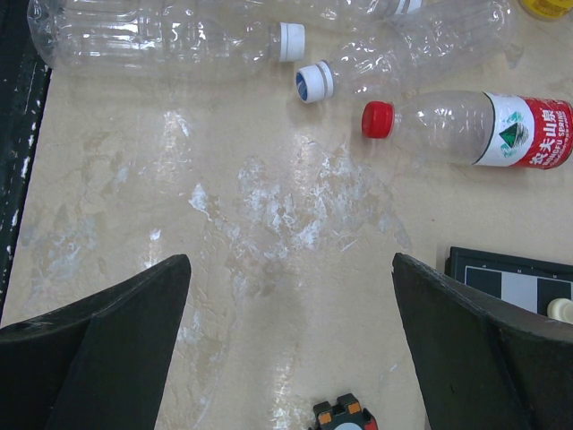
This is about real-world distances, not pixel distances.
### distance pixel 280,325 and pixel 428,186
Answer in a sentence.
Pixel 428,186 lies at a distance from pixel 280,325 of about 7.5 inches.

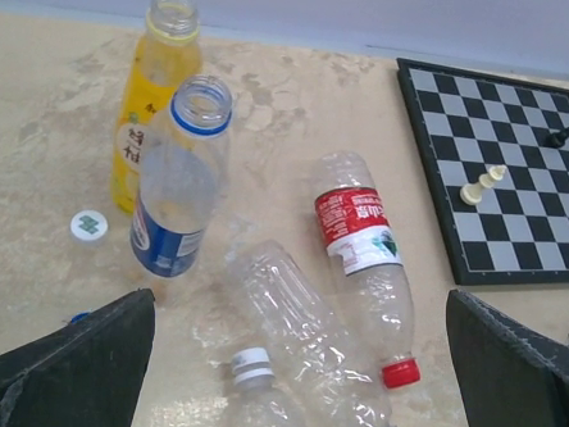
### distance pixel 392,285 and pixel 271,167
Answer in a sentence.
Pixel 271,167 lies at a distance from pixel 392,285 of about 7.1 inches.

